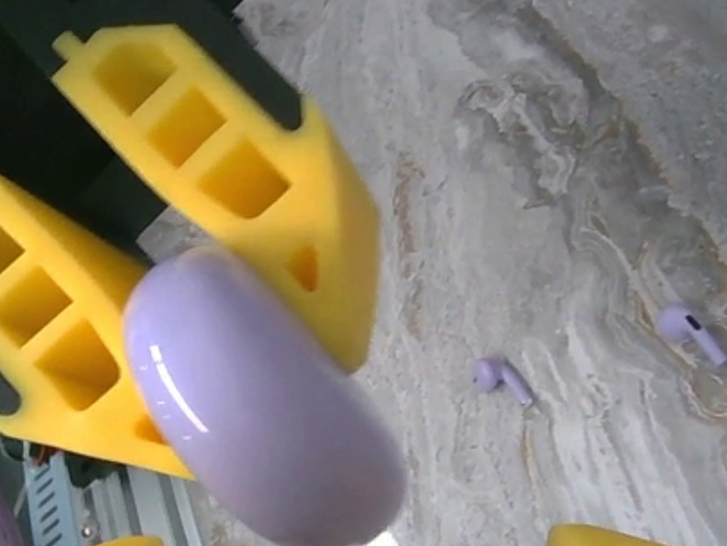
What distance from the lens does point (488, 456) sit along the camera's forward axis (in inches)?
12.89

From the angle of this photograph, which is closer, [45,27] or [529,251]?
[45,27]

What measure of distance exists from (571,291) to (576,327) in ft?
0.062

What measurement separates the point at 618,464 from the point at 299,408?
250mm

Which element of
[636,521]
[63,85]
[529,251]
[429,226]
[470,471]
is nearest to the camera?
[63,85]

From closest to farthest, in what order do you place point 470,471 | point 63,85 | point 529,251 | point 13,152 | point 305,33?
point 63,85 < point 13,152 < point 470,471 < point 529,251 < point 305,33

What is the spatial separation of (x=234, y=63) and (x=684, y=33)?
0.335m

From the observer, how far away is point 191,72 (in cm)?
10.7

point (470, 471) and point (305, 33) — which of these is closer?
point (470, 471)

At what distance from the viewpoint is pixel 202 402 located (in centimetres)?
8.3

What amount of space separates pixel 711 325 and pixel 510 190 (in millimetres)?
126

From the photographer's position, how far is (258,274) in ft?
0.311

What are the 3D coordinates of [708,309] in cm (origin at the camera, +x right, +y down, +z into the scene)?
(14.9, 1.6, 30.5)

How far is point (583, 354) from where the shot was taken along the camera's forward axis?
325 mm

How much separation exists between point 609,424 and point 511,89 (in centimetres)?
20.3

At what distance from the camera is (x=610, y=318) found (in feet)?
1.067

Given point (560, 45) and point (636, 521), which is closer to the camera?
point (636, 521)

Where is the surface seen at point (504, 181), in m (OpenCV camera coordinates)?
(0.077, -0.050, 0.388)

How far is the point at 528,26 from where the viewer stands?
42.6 cm

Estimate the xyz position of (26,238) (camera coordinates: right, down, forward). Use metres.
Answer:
(-0.053, -0.005, 0.109)

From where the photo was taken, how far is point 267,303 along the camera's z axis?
9.0 centimetres

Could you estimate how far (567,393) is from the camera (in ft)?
1.053

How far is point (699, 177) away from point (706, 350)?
0.288 ft
